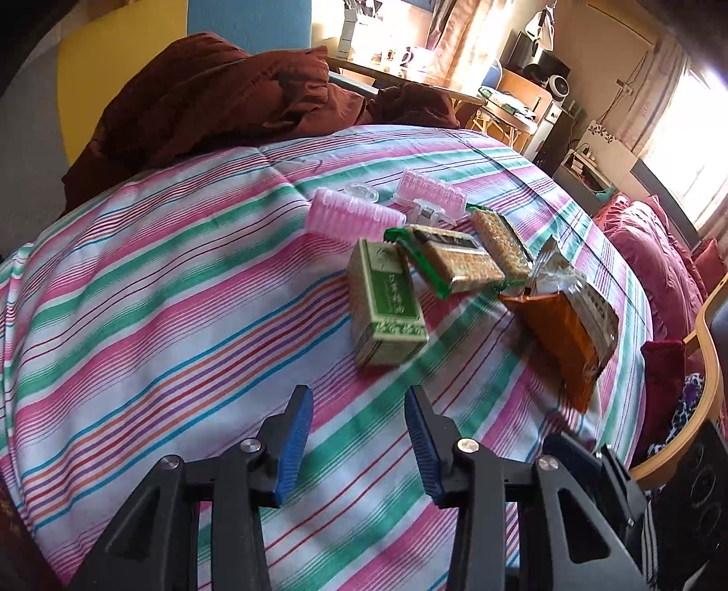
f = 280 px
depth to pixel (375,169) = 10.7 inches
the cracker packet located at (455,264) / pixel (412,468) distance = 4.6 inches
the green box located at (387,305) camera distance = 5.6 inches
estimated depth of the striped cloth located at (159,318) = 5.5 inches
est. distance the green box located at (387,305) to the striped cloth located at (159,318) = 5.3 inches
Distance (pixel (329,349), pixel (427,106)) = 19.0 inches
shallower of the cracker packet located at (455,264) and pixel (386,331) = pixel (386,331)
